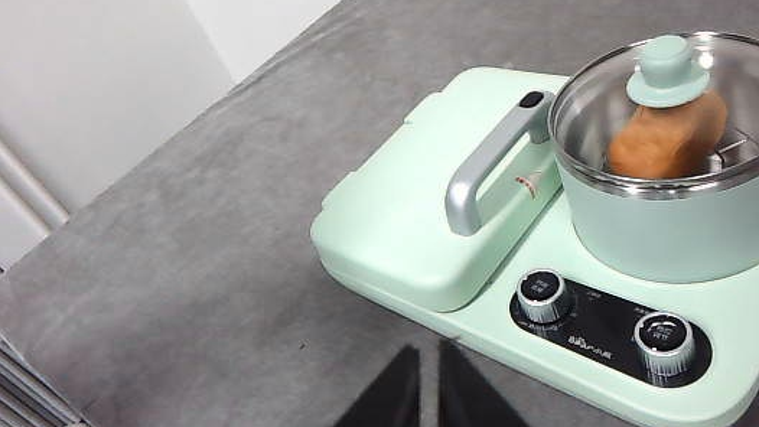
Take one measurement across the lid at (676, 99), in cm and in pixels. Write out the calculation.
Real size ~ 10.1 cm
Endpoints: (663, 36), (696, 193)
Size in the image = sqrt((696 - 663)**2 + (193 - 36)**2) = 160 px
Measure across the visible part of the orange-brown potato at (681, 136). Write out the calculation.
Real size ~ 7.7 cm
Endpoints: (608, 153), (723, 127)
Size in the image = sqrt((723 - 608)**2 + (153 - 127)**2) = 118 px
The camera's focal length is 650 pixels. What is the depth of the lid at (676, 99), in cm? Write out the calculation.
Distance = focal length * real size / size in the image = 650 * 10.1 / 160 = 41.0 cm
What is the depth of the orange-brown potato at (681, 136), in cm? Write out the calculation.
Distance = focal length * real size / size in the image = 650 * 7.7 / 118 = 42.4 cm
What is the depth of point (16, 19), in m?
1.260
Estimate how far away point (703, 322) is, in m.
0.403
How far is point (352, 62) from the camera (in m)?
0.928
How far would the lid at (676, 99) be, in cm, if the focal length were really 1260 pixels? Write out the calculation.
Distance = focal length * real size / size in the image = 1260 * 10.1 / 160 = 79.5 cm
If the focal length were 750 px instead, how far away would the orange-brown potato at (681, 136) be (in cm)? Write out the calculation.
Distance = focal length * real size / size in the image = 750 * 7.7 / 118 = 48.9 cm
